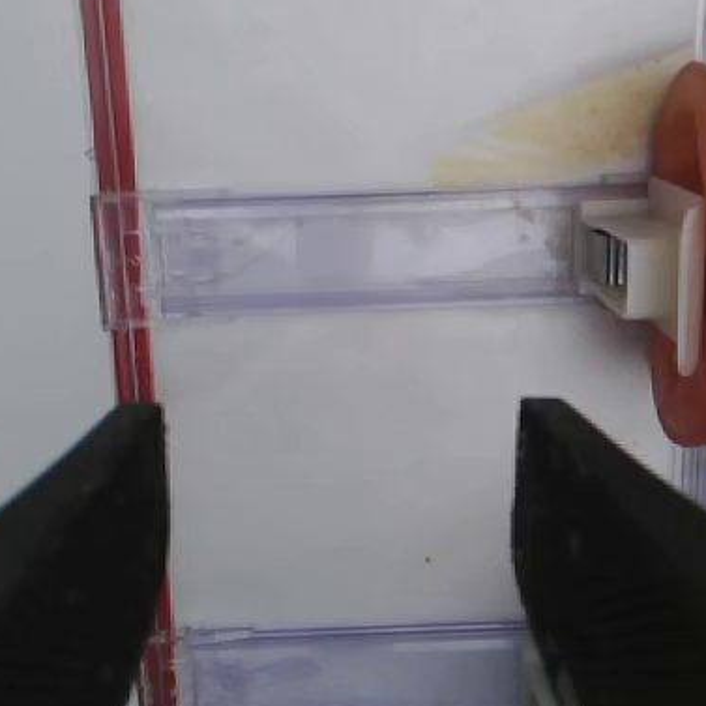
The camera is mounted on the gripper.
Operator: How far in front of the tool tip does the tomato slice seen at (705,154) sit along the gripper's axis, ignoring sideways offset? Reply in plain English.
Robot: In the pointing direction, the distance still to close between the jaws and the tomato slice seen at (705,154) is 9.7 centimeters.
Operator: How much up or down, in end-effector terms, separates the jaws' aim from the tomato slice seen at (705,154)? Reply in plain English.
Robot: In the gripper frame, the vertical correction needed to align with the tomato slice seen at (705,154) is 1.6 centimeters up.
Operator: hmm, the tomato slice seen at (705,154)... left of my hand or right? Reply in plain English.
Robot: With the gripper as reference, the tomato slice seen at (705,154) sits to the right.
